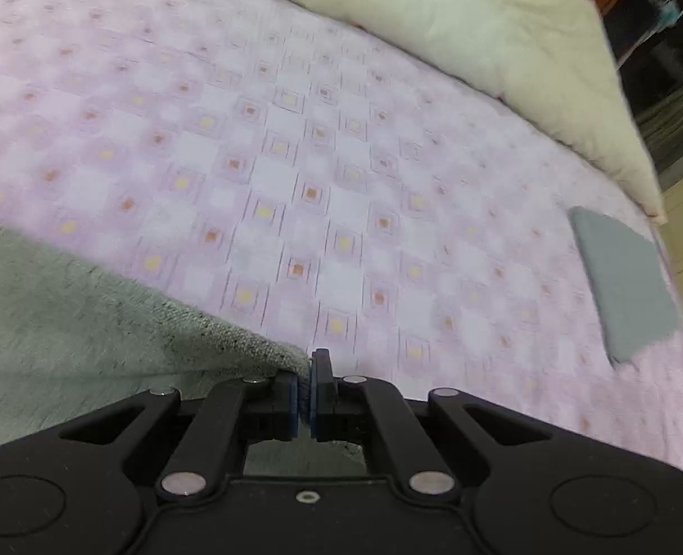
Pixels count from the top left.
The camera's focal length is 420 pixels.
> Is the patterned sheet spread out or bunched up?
Spread out
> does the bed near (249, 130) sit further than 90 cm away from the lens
no
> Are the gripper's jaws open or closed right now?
The gripper's jaws are closed.
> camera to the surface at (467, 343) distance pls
approximately 40.8 cm
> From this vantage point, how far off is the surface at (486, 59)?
approximately 58.5 cm
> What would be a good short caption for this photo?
Robot gripper pinching grey fabric over a patterned sheet
